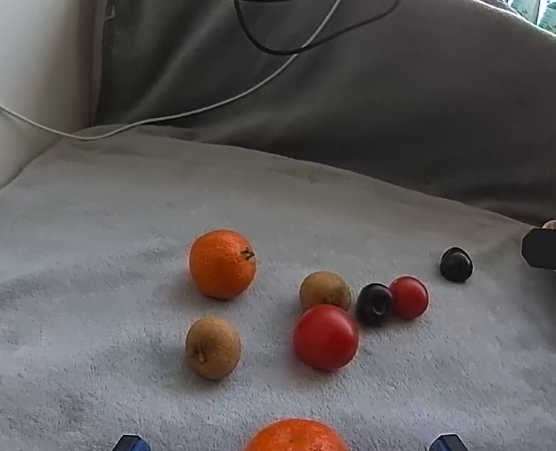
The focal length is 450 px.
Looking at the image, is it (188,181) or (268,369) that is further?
(188,181)

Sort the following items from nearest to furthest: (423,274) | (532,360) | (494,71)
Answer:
1. (532,360)
2. (423,274)
3. (494,71)

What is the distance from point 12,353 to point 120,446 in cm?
11.8

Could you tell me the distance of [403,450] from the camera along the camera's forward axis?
0.560 feet

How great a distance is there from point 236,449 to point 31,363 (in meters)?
0.10

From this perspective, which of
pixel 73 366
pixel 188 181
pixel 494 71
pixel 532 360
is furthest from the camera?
pixel 494 71

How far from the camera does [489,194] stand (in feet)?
1.43

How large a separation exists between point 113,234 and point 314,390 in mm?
157

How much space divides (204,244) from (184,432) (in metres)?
0.10

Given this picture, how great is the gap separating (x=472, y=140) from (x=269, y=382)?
1.093 feet

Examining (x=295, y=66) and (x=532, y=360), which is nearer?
(x=532, y=360)

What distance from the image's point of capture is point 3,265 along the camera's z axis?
0.740ft

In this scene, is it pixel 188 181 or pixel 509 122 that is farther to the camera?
pixel 509 122

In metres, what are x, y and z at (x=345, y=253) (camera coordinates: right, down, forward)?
(0.044, 0.018, 0.295)

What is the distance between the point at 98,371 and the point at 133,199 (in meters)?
0.15

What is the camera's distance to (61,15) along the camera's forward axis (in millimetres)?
327

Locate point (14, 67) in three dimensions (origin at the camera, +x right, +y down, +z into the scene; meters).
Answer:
(-0.195, -0.130, 0.283)

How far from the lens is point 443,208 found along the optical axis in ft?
1.28

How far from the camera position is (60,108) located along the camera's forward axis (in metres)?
0.37

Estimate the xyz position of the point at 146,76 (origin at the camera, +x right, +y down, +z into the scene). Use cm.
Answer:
(-12.5, -14.9, 40.7)

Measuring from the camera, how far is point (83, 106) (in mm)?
411

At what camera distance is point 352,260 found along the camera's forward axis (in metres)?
0.29

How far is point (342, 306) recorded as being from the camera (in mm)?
233
